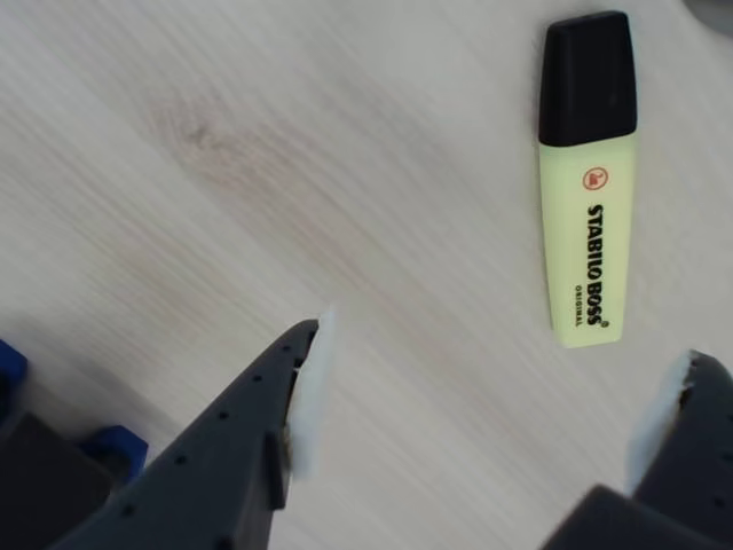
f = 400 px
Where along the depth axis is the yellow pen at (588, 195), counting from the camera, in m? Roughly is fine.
0.18
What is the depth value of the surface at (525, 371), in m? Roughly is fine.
0.23
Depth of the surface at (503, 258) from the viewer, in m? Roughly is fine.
0.20
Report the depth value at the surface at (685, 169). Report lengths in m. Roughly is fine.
0.18
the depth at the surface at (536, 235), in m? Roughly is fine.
0.20
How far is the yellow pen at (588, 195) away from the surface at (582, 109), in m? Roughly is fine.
0.04
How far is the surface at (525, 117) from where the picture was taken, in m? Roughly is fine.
0.18
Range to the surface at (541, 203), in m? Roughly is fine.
0.19
